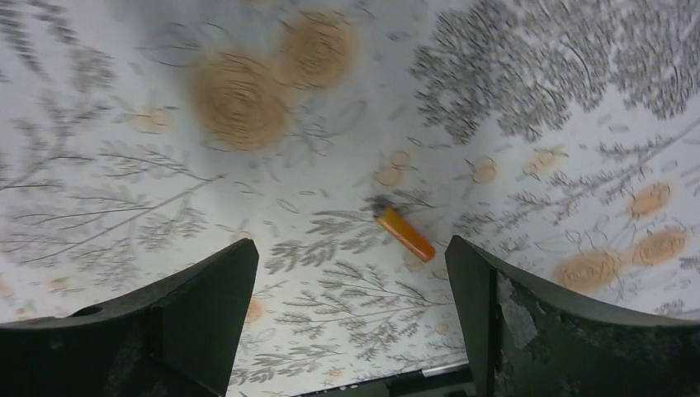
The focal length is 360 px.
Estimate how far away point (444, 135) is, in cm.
16.8
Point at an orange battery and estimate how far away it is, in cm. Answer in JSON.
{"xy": [404, 234], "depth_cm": 18.9}
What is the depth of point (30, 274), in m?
0.220
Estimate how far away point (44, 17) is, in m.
0.139
